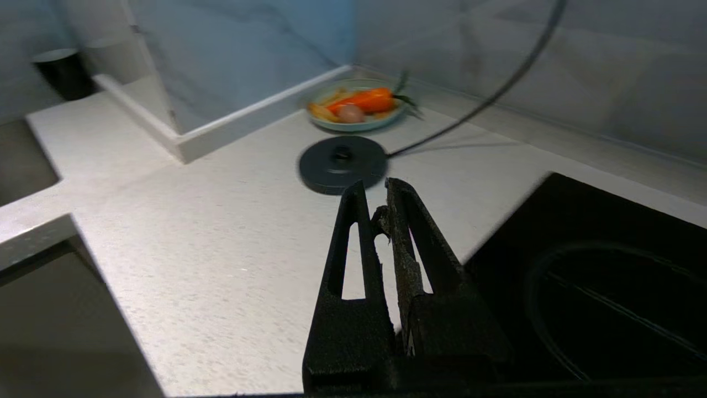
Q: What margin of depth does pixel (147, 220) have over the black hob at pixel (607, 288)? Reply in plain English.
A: by 12.5 centimetres
